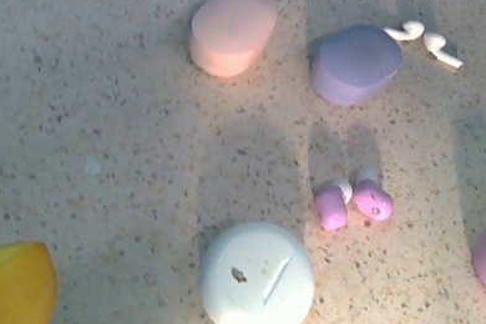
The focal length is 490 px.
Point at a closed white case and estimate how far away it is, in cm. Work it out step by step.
Pixel: (257, 281)
Endpoints: (200, 283), (313, 283)
Size in pixels = 313 − 200 = 113 px
Physical size ≈ 4.7 cm
Depth = focal length × physical size ÷ size in pixels = 490 × 4.7 ÷ 113 = 20.4 cm
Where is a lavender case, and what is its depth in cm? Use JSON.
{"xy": [357, 62], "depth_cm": 27.9}
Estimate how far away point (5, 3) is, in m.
0.270
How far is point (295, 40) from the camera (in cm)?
31.3
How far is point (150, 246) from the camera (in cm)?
21.4
